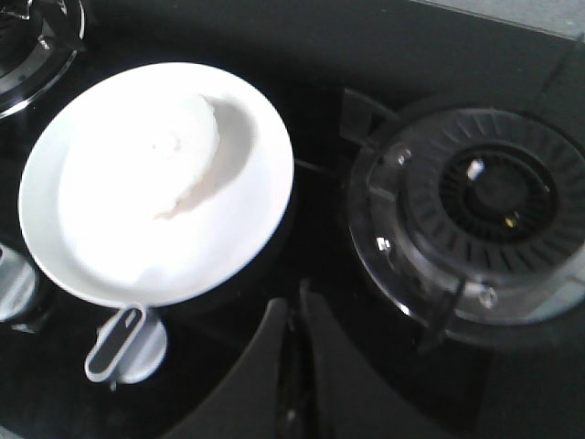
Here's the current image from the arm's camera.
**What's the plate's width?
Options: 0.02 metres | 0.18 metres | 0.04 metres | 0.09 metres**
0.18 metres

